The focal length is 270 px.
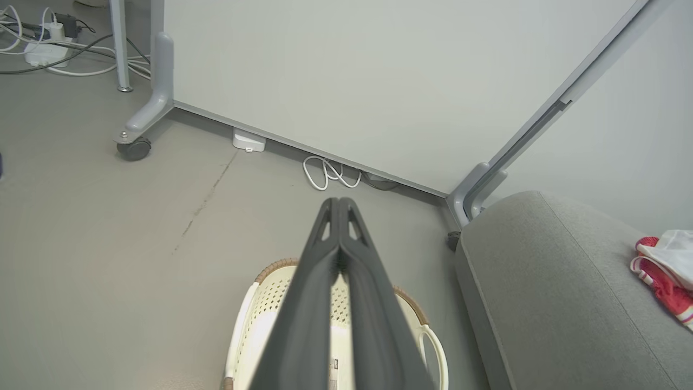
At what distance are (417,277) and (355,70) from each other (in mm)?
557

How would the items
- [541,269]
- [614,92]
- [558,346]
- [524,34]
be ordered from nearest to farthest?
1. [558,346]
2. [541,269]
3. [524,34]
4. [614,92]

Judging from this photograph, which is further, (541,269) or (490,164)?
(490,164)

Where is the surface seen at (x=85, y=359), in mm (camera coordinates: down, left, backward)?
(243, 368, -346)

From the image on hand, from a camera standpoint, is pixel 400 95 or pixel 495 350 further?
pixel 400 95

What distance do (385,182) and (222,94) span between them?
57.6 cm

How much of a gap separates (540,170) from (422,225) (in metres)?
0.426

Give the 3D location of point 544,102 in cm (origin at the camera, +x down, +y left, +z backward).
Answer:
(-23.1, -53.5, -69.9)

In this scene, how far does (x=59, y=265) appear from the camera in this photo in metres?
0.408

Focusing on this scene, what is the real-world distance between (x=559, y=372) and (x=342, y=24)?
0.753 meters

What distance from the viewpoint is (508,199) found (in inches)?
24.61

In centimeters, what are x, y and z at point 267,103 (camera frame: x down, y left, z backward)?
(-22.6, 21.2, -70.6)

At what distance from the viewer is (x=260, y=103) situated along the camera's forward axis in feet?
2.315

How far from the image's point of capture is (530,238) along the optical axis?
0.519m

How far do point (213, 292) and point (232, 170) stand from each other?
336mm

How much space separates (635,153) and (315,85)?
3.290 feet

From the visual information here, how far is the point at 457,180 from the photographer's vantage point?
885 mm

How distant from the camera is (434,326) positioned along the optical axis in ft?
2.006

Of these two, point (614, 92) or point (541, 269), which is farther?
point (614, 92)

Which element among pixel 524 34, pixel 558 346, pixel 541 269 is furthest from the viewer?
pixel 524 34

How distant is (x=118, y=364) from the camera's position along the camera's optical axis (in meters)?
0.358

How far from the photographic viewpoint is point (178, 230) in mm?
532

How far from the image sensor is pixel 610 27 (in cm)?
57.2
